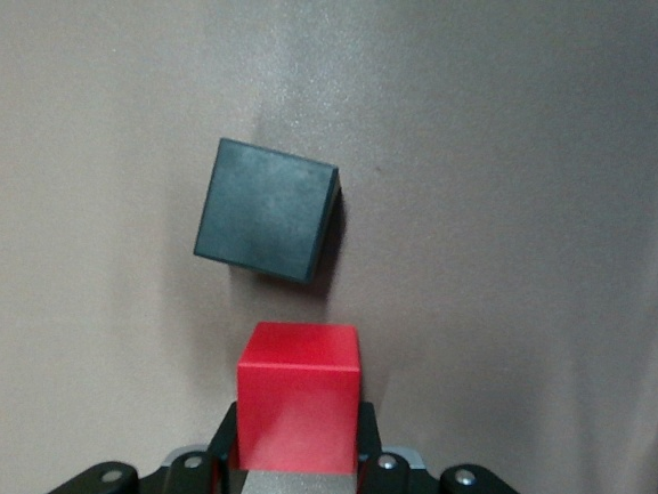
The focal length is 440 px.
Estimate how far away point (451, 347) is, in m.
0.168
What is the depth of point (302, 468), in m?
0.134
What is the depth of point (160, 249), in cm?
17.3
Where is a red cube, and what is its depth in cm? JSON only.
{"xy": [300, 396], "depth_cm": 12.8}
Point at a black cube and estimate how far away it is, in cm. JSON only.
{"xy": [268, 209], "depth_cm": 13.1}
